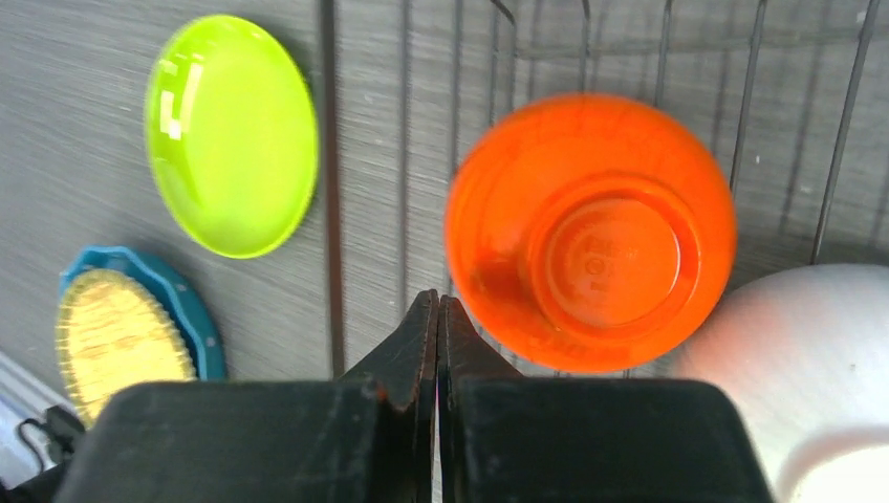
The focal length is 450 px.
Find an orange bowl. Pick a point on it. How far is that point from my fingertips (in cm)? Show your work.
Where the fingertips would meet: at (437, 304), depth ≈ 14.9 cm
Orange bowl: at (590, 227), depth ≈ 14.0 cm
Forward = object depth - fingertip depth = 14.0 - 14.9 = -0.9 cm
Right of the fingertips ≈ 4.7 cm
Down from the fingertips ≈ -2.5 cm
Straight-line distance = √(forward² + right² + down²) = √((-0.9)² + 4.7² + (-2.5)²) = 5.4 cm
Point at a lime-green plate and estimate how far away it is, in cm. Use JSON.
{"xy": [230, 112], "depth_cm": 30.0}
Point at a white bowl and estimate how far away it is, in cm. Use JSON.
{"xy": [788, 346], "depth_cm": 13.1}
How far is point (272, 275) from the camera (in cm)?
31.7
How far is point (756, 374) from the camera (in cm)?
13.6
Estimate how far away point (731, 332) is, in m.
0.148
